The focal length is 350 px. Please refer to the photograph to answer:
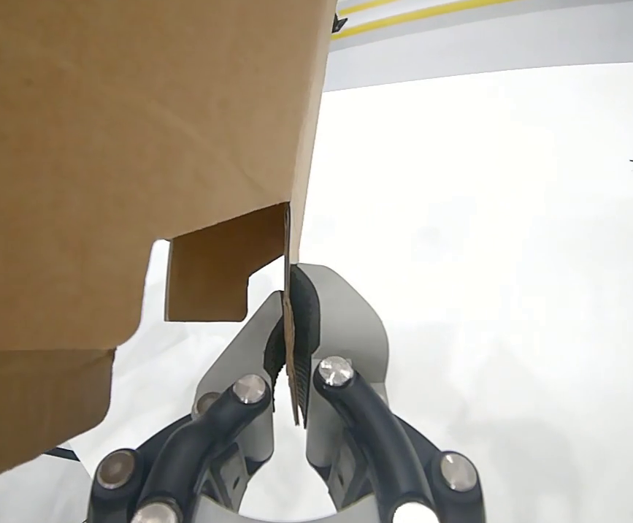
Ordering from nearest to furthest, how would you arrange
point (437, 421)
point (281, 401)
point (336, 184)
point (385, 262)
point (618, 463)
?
point (618, 463)
point (437, 421)
point (281, 401)
point (385, 262)
point (336, 184)

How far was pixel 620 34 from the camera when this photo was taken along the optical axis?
1.281 m

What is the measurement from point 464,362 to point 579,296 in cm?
9.3

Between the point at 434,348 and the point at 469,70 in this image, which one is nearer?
the point at 434,348

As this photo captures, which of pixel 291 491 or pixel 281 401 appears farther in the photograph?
pixel 281 401

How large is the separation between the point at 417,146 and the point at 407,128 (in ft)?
0.128

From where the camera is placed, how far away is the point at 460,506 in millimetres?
66

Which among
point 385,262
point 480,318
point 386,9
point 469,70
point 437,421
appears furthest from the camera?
point 386,9

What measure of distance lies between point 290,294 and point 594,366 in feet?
0.727

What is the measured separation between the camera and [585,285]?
9.81 inches

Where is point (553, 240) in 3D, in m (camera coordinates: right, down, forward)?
(0.184, -0.014, 0.278)

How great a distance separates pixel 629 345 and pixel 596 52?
1.579m

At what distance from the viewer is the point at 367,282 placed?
0.330m

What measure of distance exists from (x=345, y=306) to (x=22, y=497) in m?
1.590

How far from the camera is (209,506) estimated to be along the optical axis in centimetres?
5.8

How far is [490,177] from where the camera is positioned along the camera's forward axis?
33.8 centimetres

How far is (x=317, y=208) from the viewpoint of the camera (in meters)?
0.418

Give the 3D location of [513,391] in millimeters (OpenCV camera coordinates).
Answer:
(129, 88, 232)

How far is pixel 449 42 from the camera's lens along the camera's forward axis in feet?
5.588

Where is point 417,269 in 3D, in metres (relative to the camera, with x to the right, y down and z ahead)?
(0.087, 0.012, 0.315)

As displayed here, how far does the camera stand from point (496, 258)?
0.949 ft

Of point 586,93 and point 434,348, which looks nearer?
point 434,348

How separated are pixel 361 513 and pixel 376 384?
0.029m
